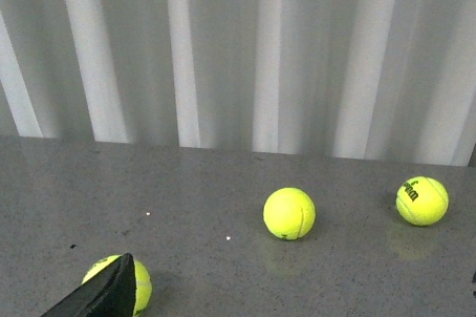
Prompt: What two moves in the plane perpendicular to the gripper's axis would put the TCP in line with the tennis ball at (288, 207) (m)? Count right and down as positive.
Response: (0.023, 0.217)

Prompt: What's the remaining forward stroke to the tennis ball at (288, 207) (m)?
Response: 0.361

